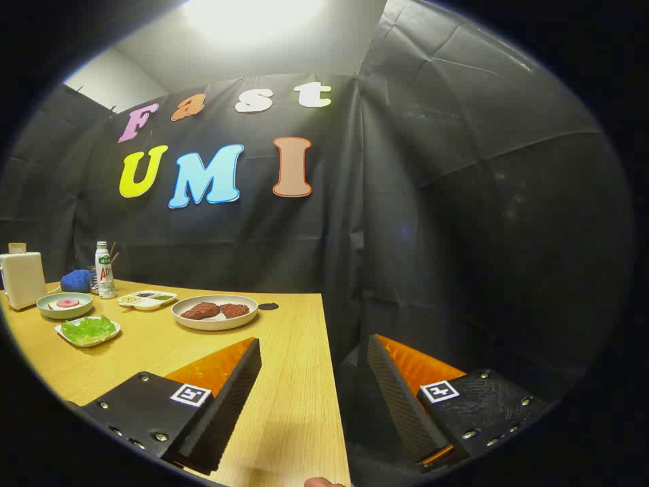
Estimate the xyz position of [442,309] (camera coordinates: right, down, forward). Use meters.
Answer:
(0.308, 0.192, 0.492)

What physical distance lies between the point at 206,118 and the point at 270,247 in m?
0.677

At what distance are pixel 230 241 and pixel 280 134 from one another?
0.443m

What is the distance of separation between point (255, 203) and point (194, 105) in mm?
671

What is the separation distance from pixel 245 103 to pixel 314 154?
40.6 cm

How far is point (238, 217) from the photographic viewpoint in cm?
65.0

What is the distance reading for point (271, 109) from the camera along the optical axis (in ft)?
2.172

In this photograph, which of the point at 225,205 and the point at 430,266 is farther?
the point at 225,205

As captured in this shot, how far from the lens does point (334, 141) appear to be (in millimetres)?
665

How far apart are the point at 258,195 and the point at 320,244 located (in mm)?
261

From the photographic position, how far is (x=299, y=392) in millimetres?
175

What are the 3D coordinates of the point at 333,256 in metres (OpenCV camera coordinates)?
(0.027, 0.044, 0.649)

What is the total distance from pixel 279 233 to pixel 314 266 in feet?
0.510

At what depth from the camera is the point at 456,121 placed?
489 millimetres

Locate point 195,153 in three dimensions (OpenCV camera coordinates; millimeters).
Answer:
(-471, -386, 652)

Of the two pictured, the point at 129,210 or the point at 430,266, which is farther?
the point at 129,210

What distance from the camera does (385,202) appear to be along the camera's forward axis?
612 mm

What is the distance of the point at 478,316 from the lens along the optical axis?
432mm

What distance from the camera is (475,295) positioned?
451 millimetres

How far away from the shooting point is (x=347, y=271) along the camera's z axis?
2.134ft

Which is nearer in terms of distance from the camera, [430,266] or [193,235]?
[430,266]
